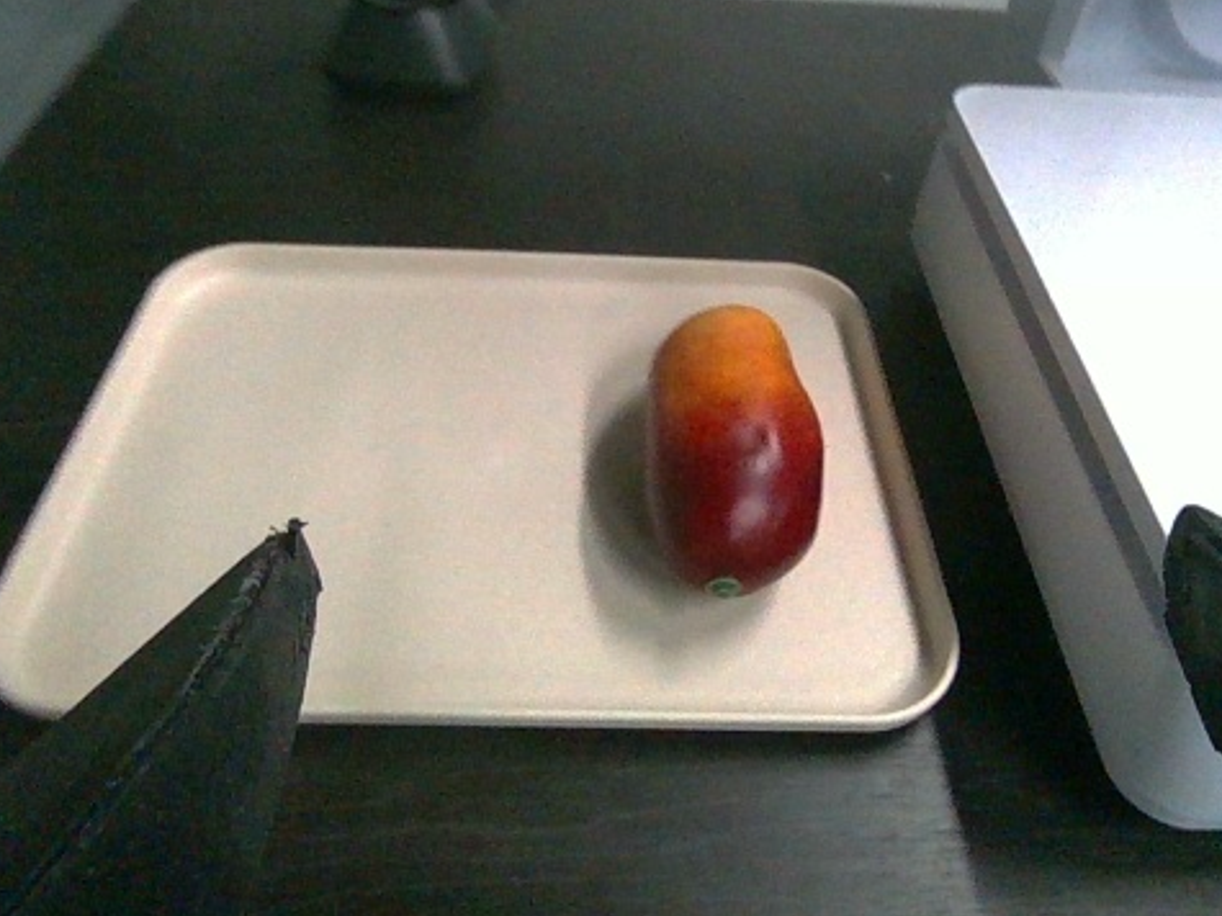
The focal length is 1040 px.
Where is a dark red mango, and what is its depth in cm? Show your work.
Location: (734, 448)
Endpoints: (649, 448), (824, 448)
Size in pixels = 824 − 649 = 175 px
Physical size ≈ 5.6 cm
Distance from the camera = focal length × physical size / size in pixels = 1040 × 5.6 / 175 = 33.3 cm
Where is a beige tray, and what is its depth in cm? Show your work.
Location: (312, 477)
Endpoints: (51, 478), (918, 498)
Size in pixels = √((918 − 51)² + (498 − 478)²) = 867 px
Physical size ≈ 29.9 cm
Distance from the camera = focal length × physical size / size in pixels = 1040 × 29.9 / 867 = 35.9 cm
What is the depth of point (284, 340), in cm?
42.4
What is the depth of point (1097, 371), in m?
0.308
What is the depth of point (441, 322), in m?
0.438
